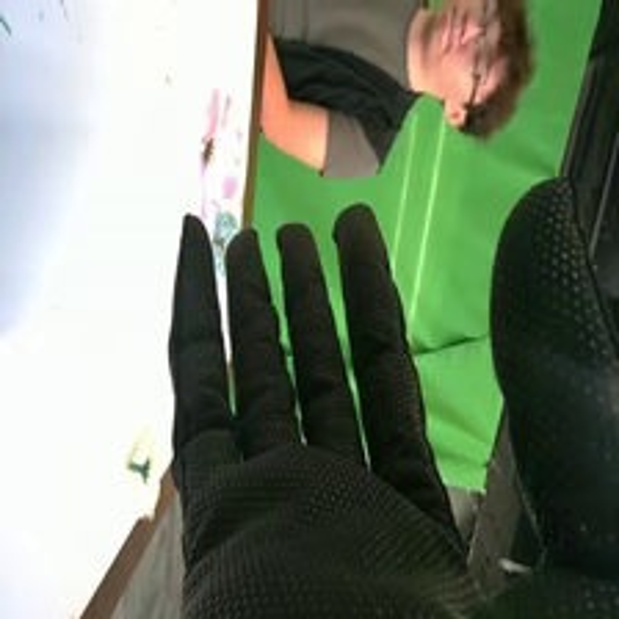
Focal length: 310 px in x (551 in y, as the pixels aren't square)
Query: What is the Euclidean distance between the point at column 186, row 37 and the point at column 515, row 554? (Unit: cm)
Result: 330.4 cm
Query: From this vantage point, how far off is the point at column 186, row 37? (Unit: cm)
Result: 25.5 cm
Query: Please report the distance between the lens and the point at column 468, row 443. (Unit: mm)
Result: 1522 mm
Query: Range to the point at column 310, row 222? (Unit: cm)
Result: 146.5 cm
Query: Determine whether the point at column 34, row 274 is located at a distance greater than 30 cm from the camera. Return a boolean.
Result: false
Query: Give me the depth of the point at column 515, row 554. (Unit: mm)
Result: 2658 mm
